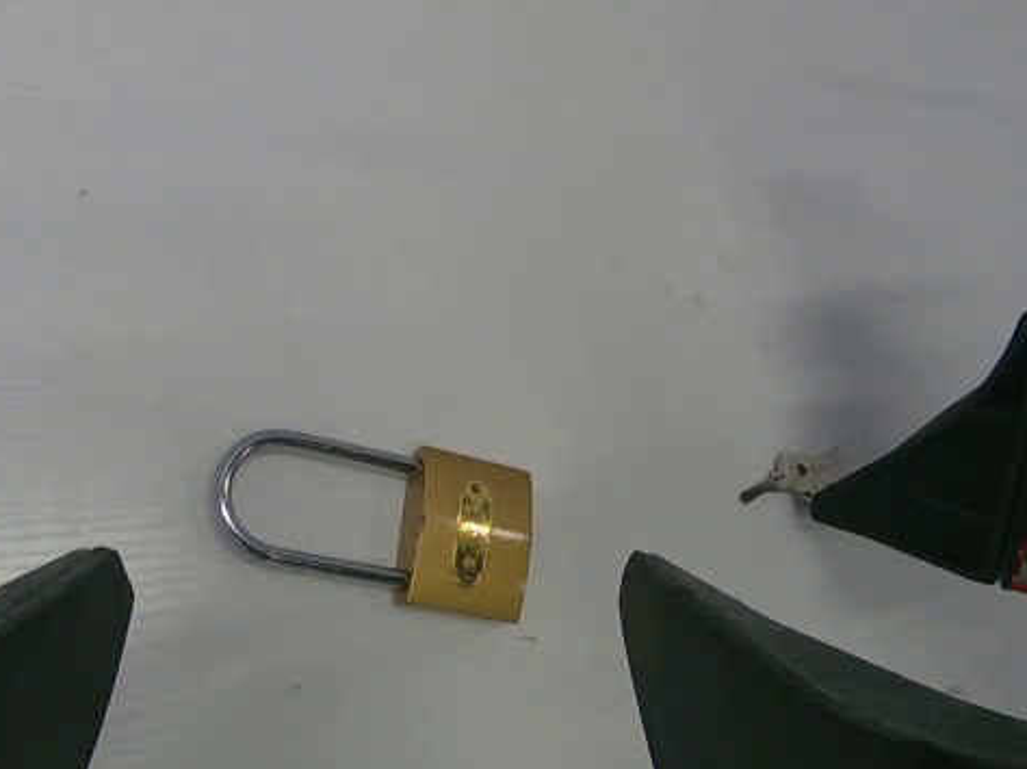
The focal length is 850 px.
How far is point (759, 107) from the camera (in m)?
0.433
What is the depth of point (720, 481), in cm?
37.1
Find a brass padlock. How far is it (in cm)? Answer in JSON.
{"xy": [466, 516], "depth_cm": 29.6}
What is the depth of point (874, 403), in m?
0.424
